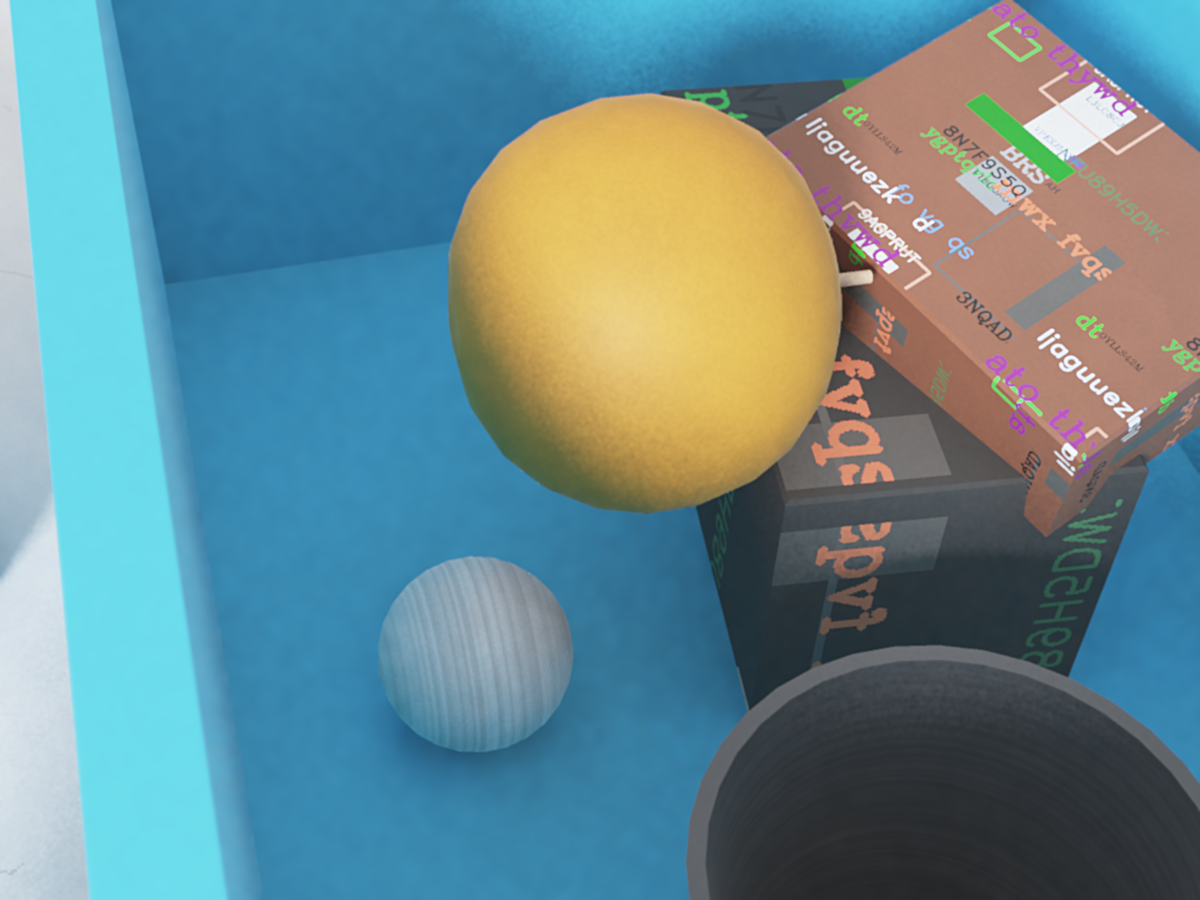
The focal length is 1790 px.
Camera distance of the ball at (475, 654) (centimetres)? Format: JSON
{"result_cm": 34.7}
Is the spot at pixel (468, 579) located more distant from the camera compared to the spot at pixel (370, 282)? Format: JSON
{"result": false}
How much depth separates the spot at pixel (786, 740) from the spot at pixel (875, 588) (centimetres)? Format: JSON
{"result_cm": 5.3}
